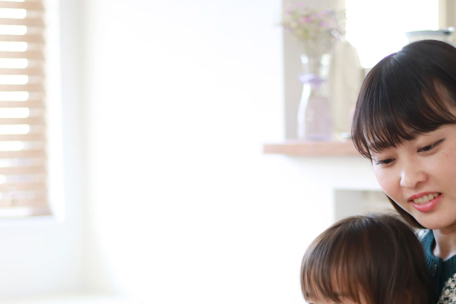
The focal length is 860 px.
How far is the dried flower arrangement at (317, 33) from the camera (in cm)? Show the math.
Endpoints: (280, 23), (344, 23)
Real size ≈ 15.1 cm
Size in pixels = 344 - 280 = 64 px
Distance = focal length · real size / size in pixels = 860 · 15.1 / 64 = 202.9 cm
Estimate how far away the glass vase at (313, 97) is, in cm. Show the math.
Endpoints: (315, 56), (315, 140)
Real size ≈ 20.0 cm
Size in pixels = 140 - 56 = 84 px
Distance = focal length · real size / size in pixels = 860 · 20.0 / 84 = 204.8 cm
